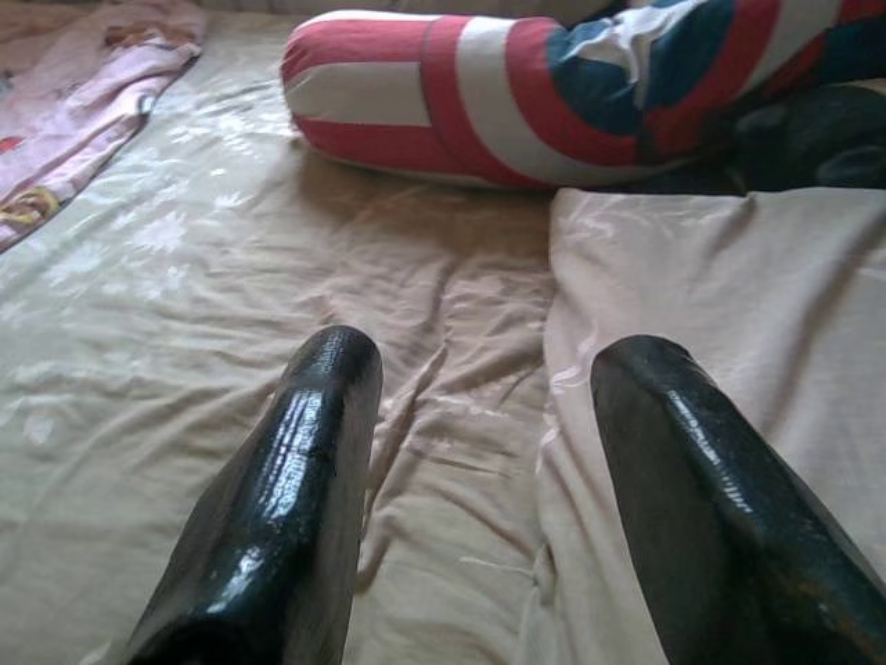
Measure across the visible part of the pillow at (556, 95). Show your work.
Actual span ~ 64.6 cm
Edge pixels: (289, 105), (812, 86)
Apparent span = sqrt((812 - 289)**2 + (105 - 86)**2) = 523 px
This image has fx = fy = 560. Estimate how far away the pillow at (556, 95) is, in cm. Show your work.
Distance = focal length * actual span / apparent span = 560 * 64.6 / 523 = 69.2 cm
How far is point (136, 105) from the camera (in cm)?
94.9
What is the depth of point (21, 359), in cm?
55.8
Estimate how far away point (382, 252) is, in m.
0.695
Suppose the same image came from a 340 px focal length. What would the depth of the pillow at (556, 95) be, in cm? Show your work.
Distance = focal length * actual span / apparent span = 340 * 64.6 / 523 = 42.0 cm
